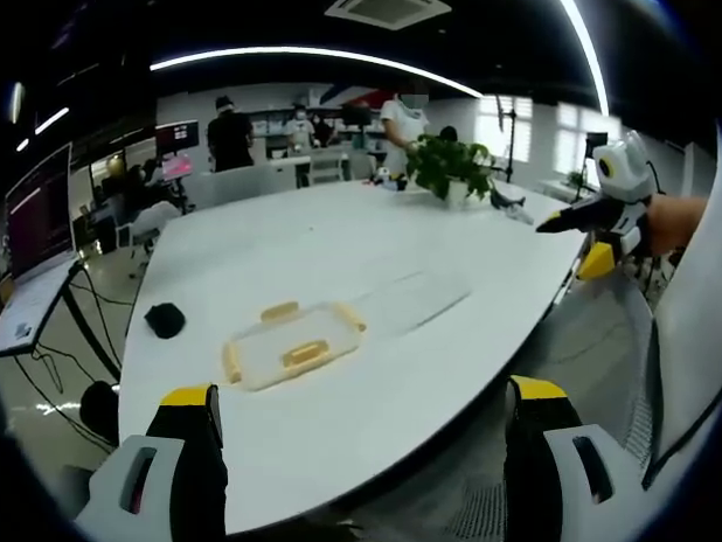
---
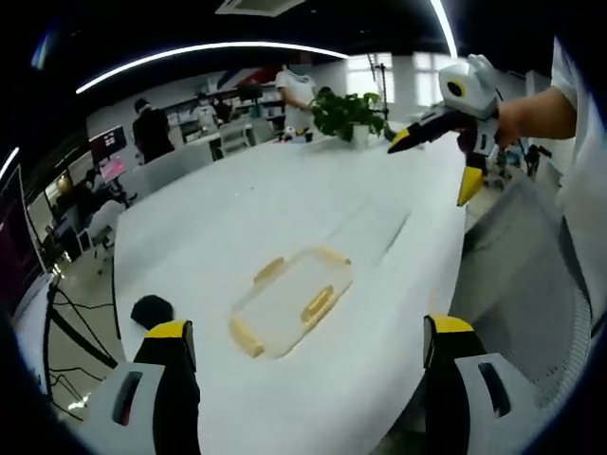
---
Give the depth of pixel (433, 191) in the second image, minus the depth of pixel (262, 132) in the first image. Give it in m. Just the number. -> -3.45
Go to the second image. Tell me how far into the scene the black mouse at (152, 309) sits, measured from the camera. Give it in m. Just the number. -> 0.24
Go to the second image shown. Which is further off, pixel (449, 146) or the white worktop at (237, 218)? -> pixel (449, 146)
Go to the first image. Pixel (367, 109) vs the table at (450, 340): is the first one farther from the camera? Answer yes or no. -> Yes.
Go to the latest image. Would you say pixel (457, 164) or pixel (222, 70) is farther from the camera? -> pixel (222, 70)
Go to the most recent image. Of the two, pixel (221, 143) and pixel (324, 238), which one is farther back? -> pixel (221, 143)
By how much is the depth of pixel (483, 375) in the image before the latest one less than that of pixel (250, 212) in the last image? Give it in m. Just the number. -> 0.22
